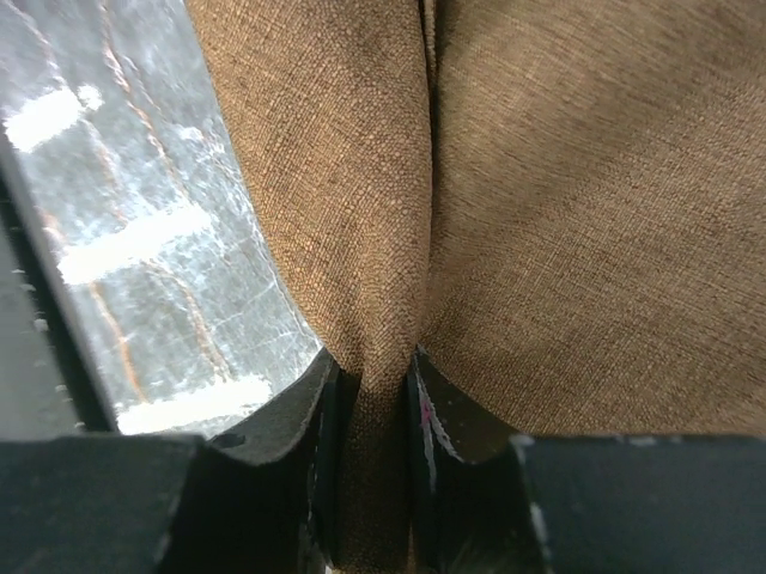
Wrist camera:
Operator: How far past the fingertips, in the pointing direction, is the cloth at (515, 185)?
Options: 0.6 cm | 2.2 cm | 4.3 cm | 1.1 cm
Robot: 2.2 cm
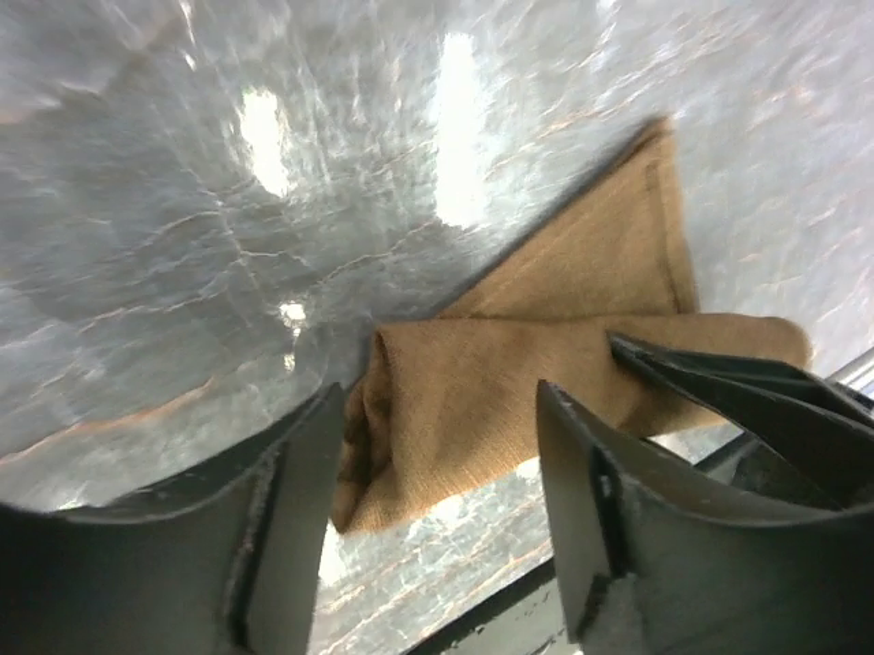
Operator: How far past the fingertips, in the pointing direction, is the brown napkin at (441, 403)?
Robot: 0.9 cm
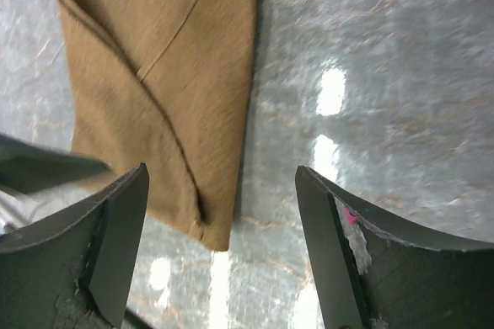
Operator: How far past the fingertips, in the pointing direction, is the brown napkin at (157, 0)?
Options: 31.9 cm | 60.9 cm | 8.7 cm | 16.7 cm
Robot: 16.7 cm
